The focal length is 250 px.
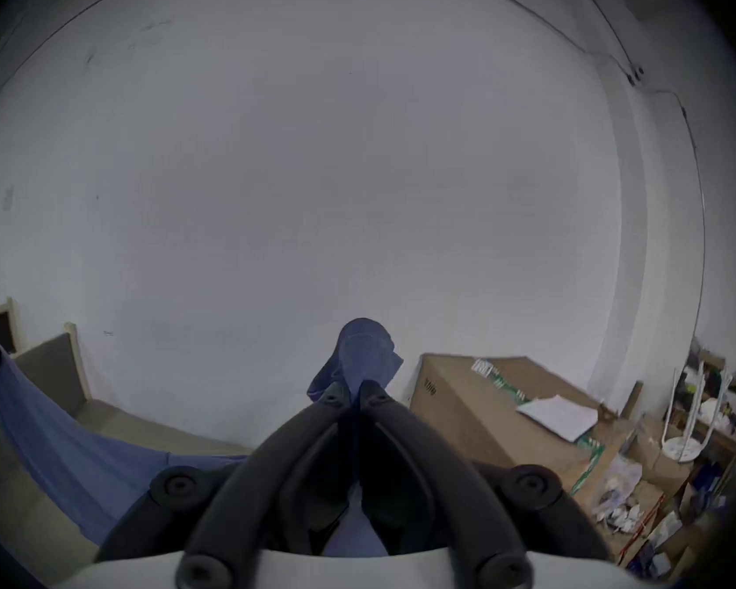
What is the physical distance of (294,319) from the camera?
2.534 feet

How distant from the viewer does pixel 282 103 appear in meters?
0.62

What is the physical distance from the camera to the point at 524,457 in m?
0.38

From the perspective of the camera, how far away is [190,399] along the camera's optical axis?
2.446 ft

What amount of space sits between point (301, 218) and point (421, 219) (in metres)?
0.39

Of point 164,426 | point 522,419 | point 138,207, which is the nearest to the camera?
point 522,419

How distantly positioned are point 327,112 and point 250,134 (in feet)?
0.86

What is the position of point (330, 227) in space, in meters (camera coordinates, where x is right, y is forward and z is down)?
(-0.113, 0.739, -0.204)

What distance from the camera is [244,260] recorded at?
0.71 metres

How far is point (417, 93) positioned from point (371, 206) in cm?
47.9

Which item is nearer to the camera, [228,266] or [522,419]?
[522,419]

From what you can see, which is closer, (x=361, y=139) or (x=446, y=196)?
(x=361, y=139)

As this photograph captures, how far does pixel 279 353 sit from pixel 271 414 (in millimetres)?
262

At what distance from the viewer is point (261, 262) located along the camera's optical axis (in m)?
0.72

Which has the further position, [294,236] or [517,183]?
[517,183]

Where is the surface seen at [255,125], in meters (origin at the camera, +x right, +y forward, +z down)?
(-0.354, 0.624, -0.540)

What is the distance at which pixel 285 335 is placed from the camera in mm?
776

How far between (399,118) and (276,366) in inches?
37.12

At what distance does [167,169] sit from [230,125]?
266 mm

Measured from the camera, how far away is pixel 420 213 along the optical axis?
78.2 cm

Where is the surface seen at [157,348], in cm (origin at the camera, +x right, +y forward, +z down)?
(-77.0, 68.8, 21.2)

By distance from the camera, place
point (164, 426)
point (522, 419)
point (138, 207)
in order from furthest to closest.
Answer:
point (164, 426) > point (138, 207) > point (522, 419)

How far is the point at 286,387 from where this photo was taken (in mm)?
811
